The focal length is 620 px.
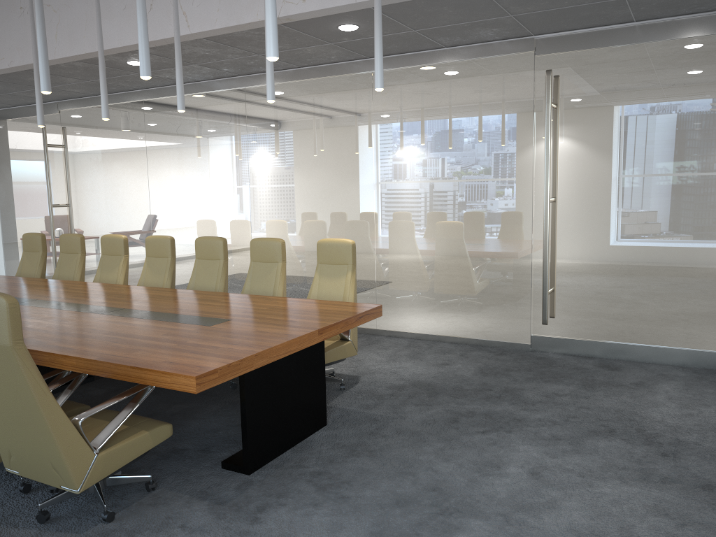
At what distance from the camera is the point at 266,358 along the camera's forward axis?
3963mm

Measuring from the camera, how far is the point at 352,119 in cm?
791

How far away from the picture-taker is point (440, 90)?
7.31 meters

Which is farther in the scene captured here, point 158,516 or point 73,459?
point 158,516

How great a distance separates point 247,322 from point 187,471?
45.4 inches

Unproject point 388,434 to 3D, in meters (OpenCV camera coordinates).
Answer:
(0.24, 1.29, 4.82)

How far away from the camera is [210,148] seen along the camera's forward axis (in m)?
9.09

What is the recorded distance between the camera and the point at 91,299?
6003 mm

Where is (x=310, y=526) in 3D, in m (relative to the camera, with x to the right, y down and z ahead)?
(-0.27, 1.47, 3.52)

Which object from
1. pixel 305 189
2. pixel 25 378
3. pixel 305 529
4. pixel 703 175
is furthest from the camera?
pixel 305 189

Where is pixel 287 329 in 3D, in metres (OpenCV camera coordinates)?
(-0.52, 0.44, 4.51)

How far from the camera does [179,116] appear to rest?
30.5 ft

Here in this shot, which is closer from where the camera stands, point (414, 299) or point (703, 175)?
point (703, 175)

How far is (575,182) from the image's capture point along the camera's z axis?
6.74m

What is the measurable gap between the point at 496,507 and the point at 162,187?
24.9 ft

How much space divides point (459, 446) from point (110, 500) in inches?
94.5

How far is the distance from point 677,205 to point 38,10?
19.5 ft

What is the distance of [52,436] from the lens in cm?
329

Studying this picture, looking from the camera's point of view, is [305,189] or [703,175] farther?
[305,189]

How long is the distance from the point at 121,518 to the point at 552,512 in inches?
99.5

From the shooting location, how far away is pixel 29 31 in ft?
24.4

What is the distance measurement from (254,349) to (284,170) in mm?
4925

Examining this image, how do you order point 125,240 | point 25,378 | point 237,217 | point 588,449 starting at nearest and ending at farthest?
point 25,378
point 588,449
point 125,240
point 237,217
